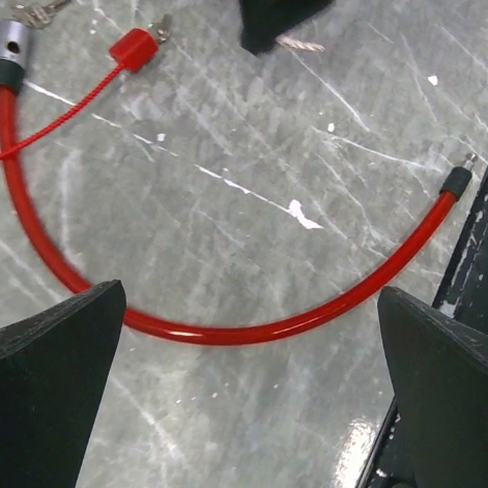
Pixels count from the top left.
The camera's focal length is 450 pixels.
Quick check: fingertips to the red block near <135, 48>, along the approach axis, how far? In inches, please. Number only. 10.5
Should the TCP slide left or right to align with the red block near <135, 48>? left
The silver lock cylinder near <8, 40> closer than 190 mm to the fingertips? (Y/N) N.
